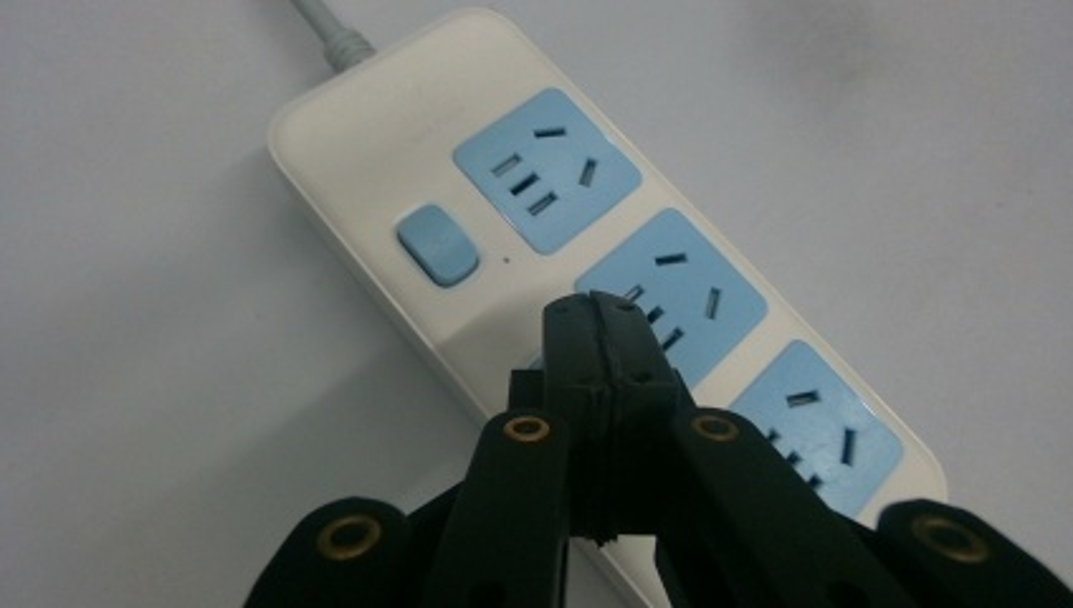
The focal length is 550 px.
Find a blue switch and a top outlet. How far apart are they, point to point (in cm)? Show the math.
Blue switch: pixel (434, 239), depth ≈ 11.8 cm
Top outlet: pixel (542, 163), depth ≈ 12.9 cm
Gap in the image plane ≈ 3.0 cm
Depth gap = 12.9 - 11.8 = 1.1 cm
Distance = √(gap in the image plane² + depth gap²) = √(3.0² + 1.1²) = 3.2 cm
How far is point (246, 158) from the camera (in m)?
0.151
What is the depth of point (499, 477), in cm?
6.2
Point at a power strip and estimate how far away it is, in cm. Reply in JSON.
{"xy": [494, 209], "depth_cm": 12.4}
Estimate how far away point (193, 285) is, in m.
0.139
